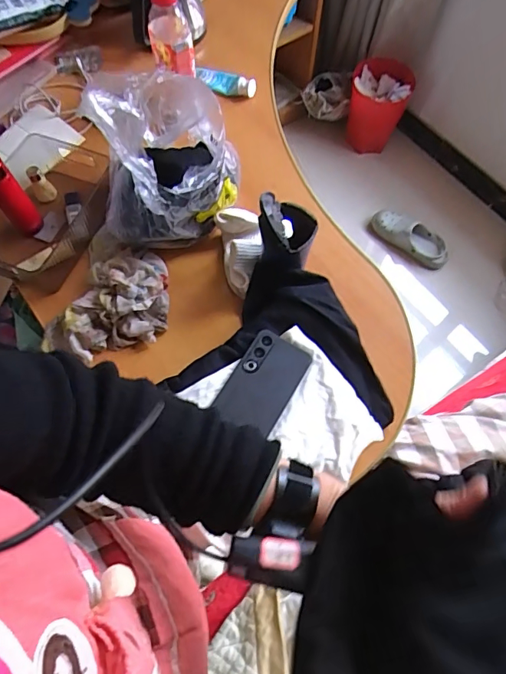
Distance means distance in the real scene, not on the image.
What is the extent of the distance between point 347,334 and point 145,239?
1.010ft

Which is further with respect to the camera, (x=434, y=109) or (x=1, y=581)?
(x=434, y=109)

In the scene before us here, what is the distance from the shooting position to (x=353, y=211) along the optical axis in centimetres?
198.0

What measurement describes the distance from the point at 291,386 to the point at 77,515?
297 millimetres

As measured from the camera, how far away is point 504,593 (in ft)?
1.061

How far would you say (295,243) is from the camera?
658 mm

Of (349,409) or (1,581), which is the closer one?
(1,581)

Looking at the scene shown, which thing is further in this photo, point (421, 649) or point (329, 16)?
point (329, 16)

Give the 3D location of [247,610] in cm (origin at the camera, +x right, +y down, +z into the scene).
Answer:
(-1.0, 46.5, 79.7)

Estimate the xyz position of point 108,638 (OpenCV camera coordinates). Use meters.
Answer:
(-0.079, 0.164, 0.255)

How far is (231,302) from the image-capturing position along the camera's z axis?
2.313 feet

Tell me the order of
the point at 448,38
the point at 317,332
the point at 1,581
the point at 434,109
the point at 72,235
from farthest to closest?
the point at 434,109 > the point at 448,38 > the point at 72,235 > the point at 317,332 > the point at 1,581

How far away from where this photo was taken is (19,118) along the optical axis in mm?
782

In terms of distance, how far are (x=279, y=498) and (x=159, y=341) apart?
368mm

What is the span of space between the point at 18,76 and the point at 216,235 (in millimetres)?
460

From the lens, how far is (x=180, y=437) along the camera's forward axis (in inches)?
13.61

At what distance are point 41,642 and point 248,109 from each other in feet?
2.842

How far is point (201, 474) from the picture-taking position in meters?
0.346

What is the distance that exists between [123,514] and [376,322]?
1.374 feet

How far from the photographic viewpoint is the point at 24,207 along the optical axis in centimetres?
67.2

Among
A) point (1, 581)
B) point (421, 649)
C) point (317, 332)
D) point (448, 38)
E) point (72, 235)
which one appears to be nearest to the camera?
point (1, 581)

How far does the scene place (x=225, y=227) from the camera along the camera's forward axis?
2.348 feet

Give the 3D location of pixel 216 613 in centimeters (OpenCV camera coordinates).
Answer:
(-6.4, 48.2, 81.7)
